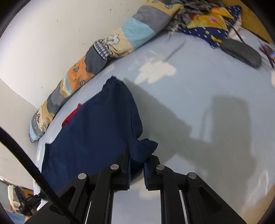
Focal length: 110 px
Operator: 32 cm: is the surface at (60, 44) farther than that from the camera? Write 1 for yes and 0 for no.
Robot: 1
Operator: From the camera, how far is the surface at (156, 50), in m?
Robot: ~0.335 m
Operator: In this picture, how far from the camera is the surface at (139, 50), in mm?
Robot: ~419 mm
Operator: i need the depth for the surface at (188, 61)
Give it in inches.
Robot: ~9.0 in
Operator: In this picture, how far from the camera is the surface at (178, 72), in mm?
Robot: ~226 mm
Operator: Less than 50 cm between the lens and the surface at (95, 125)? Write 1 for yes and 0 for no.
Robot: 1
